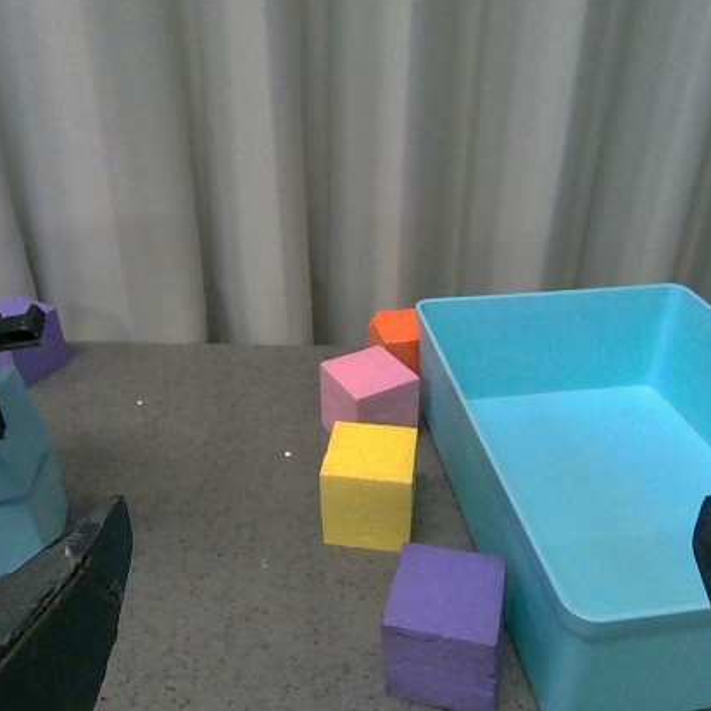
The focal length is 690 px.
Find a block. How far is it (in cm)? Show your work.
Position in the image: (442, 611)
Edge pixels: (435, 707), (449, 549)
Size in the image = √((449 − 435)² + (707 − 549)²) = 159 px
Real size ≈ 8.3 cm
Depth = focal length × real size / size in the image = 690 × 8.3 / 159 = 36.0 cm
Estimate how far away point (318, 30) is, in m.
0.61
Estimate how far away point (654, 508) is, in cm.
49.8
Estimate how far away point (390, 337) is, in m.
0.60
